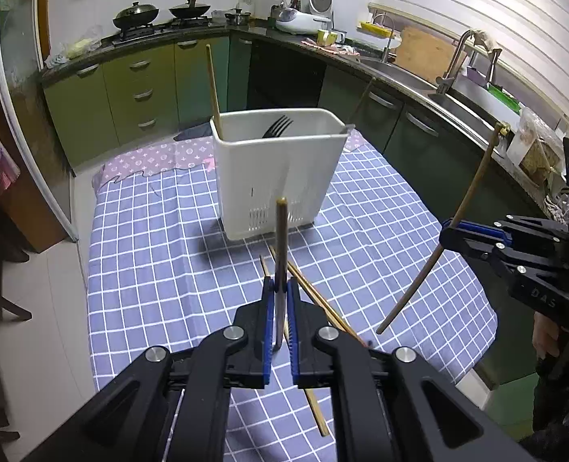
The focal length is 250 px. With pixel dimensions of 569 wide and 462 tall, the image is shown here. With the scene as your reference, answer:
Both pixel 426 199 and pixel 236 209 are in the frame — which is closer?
pixel 236 209

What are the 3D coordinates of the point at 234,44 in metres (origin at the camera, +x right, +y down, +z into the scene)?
(-0.333, -1.257, 1.299)

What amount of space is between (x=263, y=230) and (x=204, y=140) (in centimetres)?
26.3

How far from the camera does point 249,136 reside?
0.890ft

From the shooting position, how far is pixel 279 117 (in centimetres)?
26.8

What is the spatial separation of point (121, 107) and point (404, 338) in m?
1.785

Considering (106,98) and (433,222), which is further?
(106,98)

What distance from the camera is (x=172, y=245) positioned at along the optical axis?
0.315m

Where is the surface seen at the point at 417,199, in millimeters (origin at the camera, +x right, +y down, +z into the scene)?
(273, -63, 456)

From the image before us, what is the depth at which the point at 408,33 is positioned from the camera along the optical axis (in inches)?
36.69

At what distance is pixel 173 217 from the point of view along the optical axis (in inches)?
13.48

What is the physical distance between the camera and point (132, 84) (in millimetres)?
1133

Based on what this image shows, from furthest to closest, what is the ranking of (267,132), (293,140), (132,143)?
(132,143) → (267,132) → (293,140)

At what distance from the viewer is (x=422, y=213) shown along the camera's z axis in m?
0.433

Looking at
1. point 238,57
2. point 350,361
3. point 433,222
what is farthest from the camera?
point 238,57

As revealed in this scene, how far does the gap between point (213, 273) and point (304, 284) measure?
11.6 cm

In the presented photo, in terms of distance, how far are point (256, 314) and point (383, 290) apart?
0.275 metres

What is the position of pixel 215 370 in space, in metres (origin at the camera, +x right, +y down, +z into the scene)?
(-0.020, 0.042, 0.063)

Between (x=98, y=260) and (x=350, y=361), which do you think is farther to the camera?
(x=98, y=260)

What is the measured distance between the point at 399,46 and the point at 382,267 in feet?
4.485

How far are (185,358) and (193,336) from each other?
20.3 centimetres

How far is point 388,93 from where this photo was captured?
0.764m

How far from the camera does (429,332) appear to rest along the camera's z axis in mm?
287
